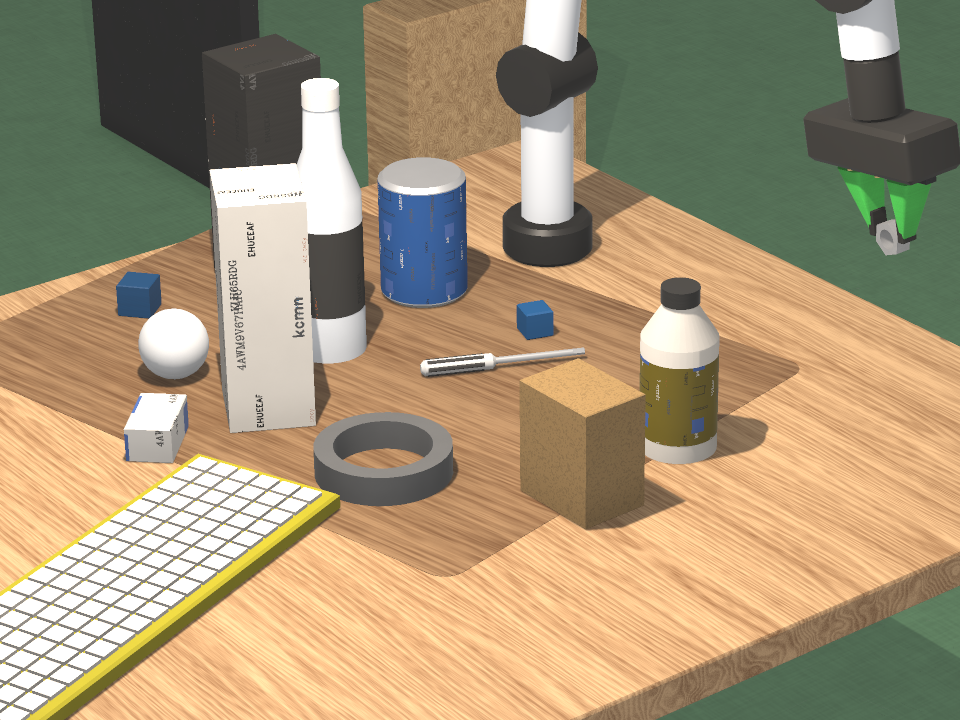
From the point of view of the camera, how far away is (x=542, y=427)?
7.298 feet

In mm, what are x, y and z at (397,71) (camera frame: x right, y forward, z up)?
(-114, 4176, 398)

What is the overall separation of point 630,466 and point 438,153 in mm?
2058

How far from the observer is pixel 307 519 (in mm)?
2213

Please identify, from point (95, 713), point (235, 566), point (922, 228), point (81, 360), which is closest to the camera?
point (95, 713)

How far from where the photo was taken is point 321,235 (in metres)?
2.417

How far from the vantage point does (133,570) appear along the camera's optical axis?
84.31 inches

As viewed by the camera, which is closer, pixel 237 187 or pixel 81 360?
pixel 237 187

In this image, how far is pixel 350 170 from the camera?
2.420m

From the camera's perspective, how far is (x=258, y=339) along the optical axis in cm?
232.8

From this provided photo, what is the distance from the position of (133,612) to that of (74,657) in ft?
0.216

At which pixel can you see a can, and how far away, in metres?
(422, 232), 2.524 metres

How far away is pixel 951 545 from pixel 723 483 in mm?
185

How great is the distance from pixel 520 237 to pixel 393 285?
0.134m

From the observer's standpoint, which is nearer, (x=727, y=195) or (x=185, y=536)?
(x=185, y=536)

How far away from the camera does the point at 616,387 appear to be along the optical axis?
221.7 cm

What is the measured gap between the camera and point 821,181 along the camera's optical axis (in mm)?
4584

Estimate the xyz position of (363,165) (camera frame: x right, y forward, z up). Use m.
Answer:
(-0.179, 4.663, 0.299)
